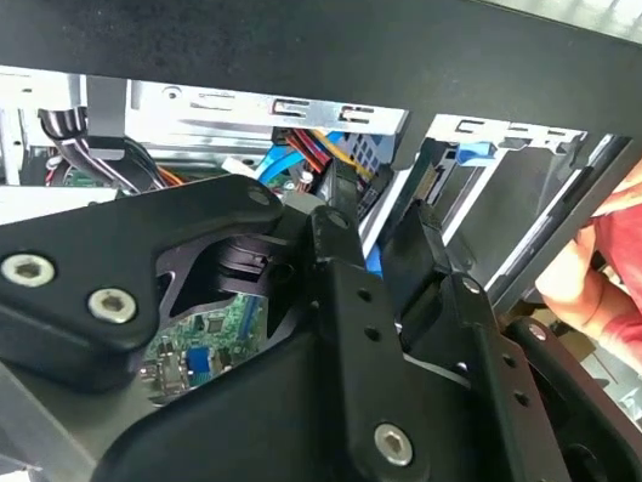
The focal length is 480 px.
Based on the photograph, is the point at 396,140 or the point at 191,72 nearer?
the point at 191,72

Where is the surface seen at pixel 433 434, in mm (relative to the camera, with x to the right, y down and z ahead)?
(19, 32, 78)

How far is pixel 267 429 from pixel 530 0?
0.532 ft

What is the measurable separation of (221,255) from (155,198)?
0.021 metres

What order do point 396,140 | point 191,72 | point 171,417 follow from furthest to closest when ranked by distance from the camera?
point 396,140, point 191,72, point 171,417

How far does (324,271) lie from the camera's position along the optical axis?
0.097 m

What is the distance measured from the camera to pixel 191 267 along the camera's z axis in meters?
0.107

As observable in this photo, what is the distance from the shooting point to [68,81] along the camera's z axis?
11.5 centimetres

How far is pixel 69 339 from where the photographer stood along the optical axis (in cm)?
6.5

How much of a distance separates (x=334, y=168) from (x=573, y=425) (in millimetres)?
95

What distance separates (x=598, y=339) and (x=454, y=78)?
775mm

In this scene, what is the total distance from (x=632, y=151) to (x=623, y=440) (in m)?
0.161

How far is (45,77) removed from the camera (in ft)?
0.369

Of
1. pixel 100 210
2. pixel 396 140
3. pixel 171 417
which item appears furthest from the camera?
pixel 396 140

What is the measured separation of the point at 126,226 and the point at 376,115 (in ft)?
0.302

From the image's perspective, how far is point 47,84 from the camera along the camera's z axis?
11.4 cm

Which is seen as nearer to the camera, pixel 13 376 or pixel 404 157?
pixel 13 376

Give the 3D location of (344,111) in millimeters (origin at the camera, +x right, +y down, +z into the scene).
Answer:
(7, -40, 147)

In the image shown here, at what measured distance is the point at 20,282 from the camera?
0.068 meters

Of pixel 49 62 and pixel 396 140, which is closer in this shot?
pixel 49 62

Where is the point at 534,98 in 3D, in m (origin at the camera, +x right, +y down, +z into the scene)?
(0.075, -0.050, 0.163)

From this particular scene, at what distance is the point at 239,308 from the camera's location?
18.48 inches

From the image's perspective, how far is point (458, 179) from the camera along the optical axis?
214 mm
